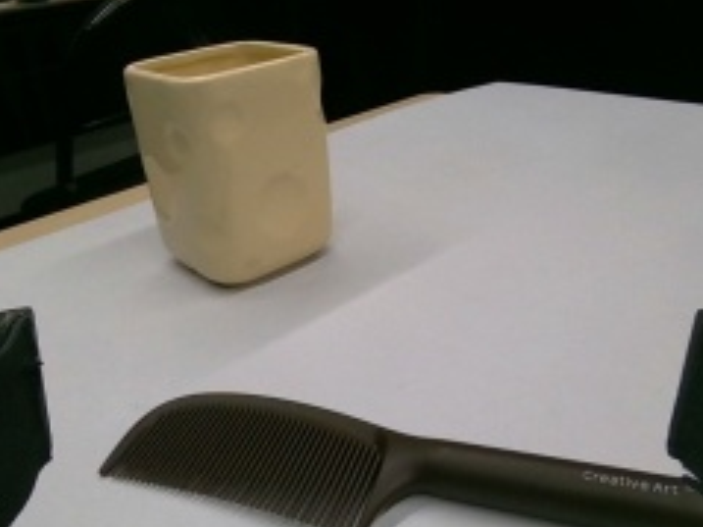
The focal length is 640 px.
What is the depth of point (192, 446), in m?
0.238
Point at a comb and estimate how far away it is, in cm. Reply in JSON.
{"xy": [277, 454], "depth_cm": 22.7}
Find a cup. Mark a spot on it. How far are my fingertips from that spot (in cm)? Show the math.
Where the fingertips would meet: at (371, 341), depth ≈ 11.2 cm
Cup: at (225, 107), depth ≈ 29.3 cm
Forward = object depth − fingertip depth = 29.3 − 11.2 = 18.1 cm
Right of the fingertips ≈ -5.1 cm
Down from the fingertips ≈ -10.4 cm
Straight-line distance = √(forward² + right² + down²) = √(18.1² + (-5.1)² + (-10.4)²) = 21.5 cm
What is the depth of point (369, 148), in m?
0.535
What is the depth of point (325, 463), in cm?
21.9
